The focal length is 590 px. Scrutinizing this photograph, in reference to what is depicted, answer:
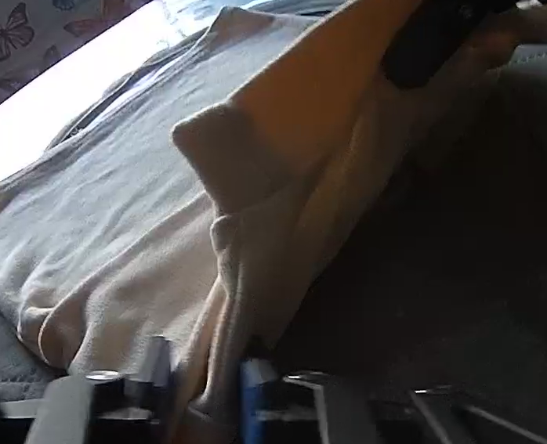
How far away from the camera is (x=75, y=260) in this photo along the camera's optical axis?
28.0 cm

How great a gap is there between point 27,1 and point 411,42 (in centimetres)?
175.1

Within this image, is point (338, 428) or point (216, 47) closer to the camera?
point (338, 428)

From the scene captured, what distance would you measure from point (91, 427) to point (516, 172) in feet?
0.612

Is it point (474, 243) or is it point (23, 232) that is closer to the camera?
point (474, 243)

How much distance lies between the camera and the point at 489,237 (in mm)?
196

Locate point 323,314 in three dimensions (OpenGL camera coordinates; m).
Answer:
(0.017, -0.032, -0.200)

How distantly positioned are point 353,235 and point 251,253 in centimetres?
8.3

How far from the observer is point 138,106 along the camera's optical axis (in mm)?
408

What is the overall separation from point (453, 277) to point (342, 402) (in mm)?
106

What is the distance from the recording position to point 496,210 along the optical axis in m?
0.204

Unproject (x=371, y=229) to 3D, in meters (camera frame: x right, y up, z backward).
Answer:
(0.038, -0.003, -0.222)

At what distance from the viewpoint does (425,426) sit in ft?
0.291

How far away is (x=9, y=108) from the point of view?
0.565 meters

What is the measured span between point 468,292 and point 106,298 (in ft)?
0.418

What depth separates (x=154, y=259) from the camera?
21.9cm

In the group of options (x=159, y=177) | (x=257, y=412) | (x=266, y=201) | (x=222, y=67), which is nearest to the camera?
(x=257, y=412)

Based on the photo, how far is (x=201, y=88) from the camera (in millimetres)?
390

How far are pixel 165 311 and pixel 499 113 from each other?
0.167 metres

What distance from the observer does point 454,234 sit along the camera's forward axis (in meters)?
0.204

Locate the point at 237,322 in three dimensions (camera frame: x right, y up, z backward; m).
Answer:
(-0.009, -0.025, -0.144)

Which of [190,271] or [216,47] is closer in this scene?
[190,271]

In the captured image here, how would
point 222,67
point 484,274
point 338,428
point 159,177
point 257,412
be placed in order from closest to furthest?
point 338,428
point 257,412
point 484,274
point 159,177
point 222,67
